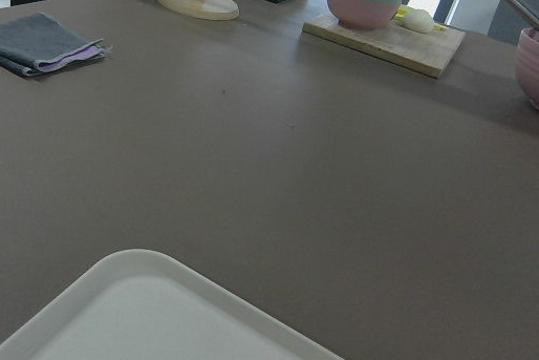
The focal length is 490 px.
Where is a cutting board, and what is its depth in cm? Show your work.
Location: (426, 54)
Opposite edges: (311, 34), (453, 54)
Size in pixels = √((453 - 311)² + (54 - 34)²) = 143 px
Real size ≈ 25.0 cm
Depth = focal length × real size / size in pixels = 490 × 25.0 / 143 = 85.7 cm
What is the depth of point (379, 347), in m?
0.295
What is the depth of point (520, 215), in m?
0.458
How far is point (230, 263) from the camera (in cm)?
33.4
